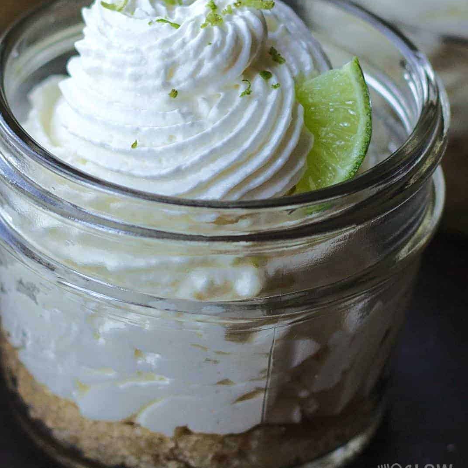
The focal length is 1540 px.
Operator: Give the depth of the mason jar rim seen at column 260, row 307 relative to the camera. No need to be exact.
Robot: About 23 centimeters.
Operator: Less than 12 centimeters from the camera: is that where the spot at pixel column 149, row 306 is?
Robot: No.
Operator: So how far away from us is the dessert in jar seen at column 202, row 228 in this picture? No need to be exact.
Robot: About 22 centimeters.
Operator: Checking: how far is the mason jar rim seen at column 260, row 307 from the spot at pixel column 374, row 350? No need to be exact.
Robot: About 3 centimeters.
Operator: Give me the direct distance from the graham cracker crust seen at column 183, row 441 to the whipped cream swirl seen at column 184, row 88. No need to be exact.
Robot: About 6 centimeters.
